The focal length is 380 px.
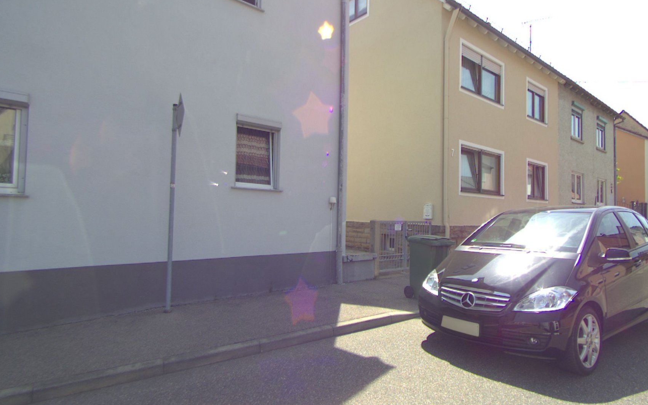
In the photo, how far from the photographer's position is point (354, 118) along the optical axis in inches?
489

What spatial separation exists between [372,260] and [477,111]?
6019 millimetres

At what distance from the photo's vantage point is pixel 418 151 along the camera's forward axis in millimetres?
10378

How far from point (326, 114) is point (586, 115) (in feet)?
53.8

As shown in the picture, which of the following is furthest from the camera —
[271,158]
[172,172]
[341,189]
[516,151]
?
[516,151]

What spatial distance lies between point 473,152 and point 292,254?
7.62 m

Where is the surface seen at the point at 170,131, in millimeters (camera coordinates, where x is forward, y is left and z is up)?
(5217, 2152, 958)

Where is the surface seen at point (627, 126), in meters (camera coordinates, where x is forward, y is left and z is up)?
(32.44, -26.20, 6.34)

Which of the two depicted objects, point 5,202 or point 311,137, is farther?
point 311,137

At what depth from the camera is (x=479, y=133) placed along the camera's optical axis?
1132cm

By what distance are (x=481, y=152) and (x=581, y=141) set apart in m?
8.75

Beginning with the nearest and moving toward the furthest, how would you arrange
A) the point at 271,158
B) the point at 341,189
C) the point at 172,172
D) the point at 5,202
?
1. the point at 5,202
2. the point at 172,172
3. the point at 271,158
4. the point at 341,189

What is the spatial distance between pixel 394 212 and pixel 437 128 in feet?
8.43

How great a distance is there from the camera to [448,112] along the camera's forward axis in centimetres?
1028

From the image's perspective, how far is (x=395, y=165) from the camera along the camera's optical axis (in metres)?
11.0

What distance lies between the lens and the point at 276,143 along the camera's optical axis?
6.74 metres

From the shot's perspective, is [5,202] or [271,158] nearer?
[5,202]

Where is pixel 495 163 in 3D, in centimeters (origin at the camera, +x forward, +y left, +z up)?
(1222, -557, 121)

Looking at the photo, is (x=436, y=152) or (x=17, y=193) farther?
(x=436, y=152)

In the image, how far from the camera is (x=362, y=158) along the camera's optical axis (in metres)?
12.0

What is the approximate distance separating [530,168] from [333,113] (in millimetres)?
9813

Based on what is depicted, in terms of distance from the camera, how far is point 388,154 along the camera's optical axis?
11.2 metres

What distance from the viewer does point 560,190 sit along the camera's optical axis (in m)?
15.6
